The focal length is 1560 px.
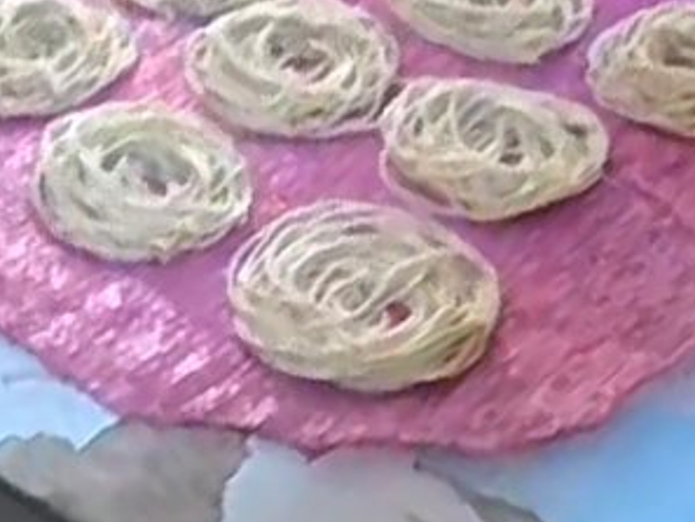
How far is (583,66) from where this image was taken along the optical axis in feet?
1.859

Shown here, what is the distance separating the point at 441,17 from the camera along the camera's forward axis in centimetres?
58.3

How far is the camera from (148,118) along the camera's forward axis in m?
0.523

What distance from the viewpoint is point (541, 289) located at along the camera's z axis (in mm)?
486

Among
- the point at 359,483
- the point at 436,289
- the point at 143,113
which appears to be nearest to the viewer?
the point at 359,483

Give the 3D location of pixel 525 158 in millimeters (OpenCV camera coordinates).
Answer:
(59, -34, 524)

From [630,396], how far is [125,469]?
0.147 metres

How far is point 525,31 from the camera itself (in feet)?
1.898

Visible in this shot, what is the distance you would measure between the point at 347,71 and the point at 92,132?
9.5 cm

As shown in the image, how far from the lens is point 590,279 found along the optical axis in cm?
48.9

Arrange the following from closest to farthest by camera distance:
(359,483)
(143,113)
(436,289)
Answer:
(359,483), (436,289), (143,113)

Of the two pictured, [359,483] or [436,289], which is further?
[436,289]

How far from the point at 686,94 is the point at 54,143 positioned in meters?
0.218

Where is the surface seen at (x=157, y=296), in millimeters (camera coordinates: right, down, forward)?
(-58, 11, 474)

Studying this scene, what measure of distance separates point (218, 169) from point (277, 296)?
0.061m

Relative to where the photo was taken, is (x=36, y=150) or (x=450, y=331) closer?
(x=450, y=331)

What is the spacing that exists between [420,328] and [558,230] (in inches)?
2.78

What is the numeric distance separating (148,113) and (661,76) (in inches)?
7.10

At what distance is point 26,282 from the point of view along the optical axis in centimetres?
47.5

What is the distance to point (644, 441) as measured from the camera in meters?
0.445

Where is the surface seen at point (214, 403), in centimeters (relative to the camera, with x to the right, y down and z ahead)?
(-3.8, 4.1, 44.1)

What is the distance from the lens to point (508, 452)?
0.437m
